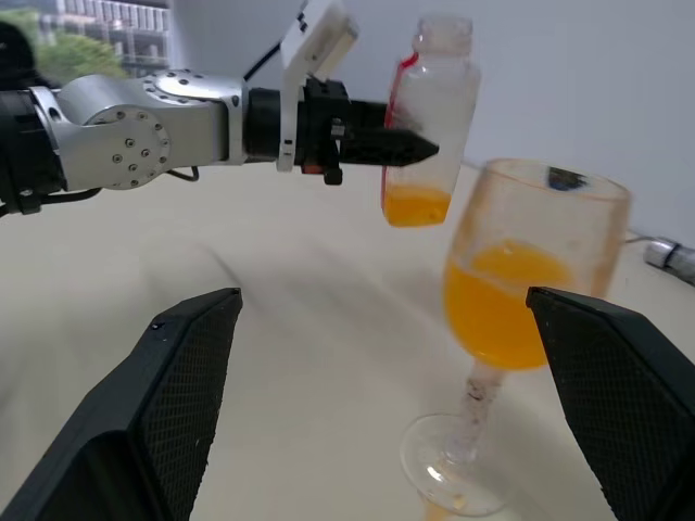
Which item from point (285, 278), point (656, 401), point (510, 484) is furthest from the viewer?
point (285, 278)

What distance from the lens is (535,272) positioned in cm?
17.2

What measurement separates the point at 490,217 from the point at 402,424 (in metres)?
0.148

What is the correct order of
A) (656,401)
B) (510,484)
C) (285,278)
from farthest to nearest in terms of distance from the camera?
(285,278), (510,484), (656,401)

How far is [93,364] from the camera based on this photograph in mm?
279

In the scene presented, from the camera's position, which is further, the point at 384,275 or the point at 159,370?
the point at 384,275

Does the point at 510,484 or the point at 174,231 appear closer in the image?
the point at 510,484

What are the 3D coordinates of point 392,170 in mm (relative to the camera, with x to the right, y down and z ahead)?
(38, -67, 309)

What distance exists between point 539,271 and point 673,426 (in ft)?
0.386

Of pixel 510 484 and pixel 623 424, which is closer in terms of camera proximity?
pixel 623 424

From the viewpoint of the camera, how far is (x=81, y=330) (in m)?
0.307

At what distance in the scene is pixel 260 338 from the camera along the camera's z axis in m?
0.320

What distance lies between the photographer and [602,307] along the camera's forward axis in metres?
0.082

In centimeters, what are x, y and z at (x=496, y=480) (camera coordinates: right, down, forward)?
(8.7, 12.0, 23.4)

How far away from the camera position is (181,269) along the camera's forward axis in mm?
392

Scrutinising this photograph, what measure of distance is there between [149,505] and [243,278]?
335 millimetres

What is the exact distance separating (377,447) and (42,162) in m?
0.248

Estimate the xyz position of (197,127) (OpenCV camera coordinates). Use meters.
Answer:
(-0.089, -0.085, 0.265)

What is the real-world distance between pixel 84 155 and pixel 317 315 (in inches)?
7.87

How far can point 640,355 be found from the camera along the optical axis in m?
0.068

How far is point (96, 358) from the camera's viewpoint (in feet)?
0.931

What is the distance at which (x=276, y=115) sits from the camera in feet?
0.905

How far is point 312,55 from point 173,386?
0.739 feet
